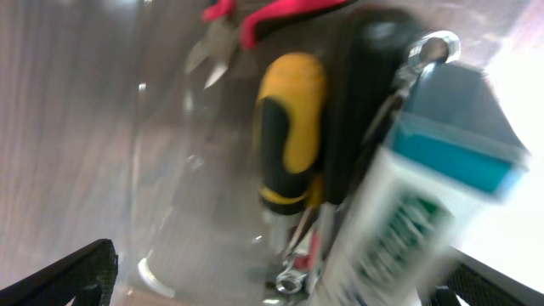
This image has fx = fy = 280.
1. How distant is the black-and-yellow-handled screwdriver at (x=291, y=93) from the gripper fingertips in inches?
Roughly 2.2 in.
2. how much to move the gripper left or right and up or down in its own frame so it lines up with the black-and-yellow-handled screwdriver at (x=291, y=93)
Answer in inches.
Right: 0.3 in, then up: 1.9 in.
